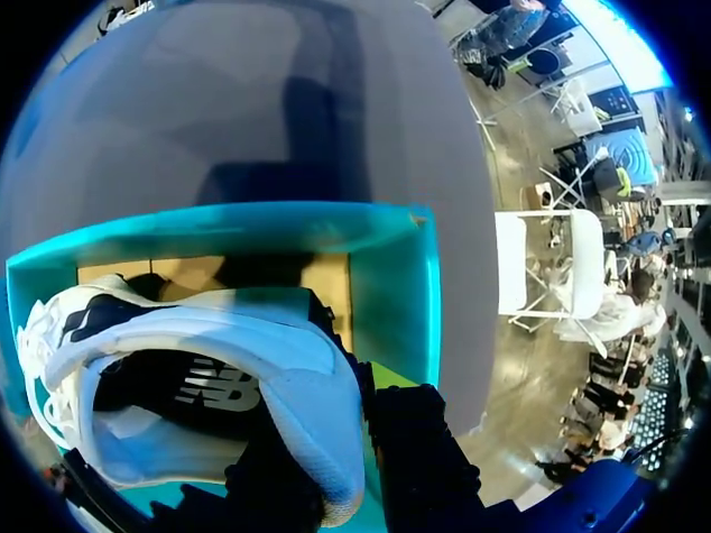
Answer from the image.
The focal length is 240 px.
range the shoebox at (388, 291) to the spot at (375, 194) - 14 cm
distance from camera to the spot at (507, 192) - 140 cm
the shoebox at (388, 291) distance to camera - 16 cm
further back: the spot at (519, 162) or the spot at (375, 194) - The spot at (519, 162)
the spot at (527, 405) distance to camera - 161 cm
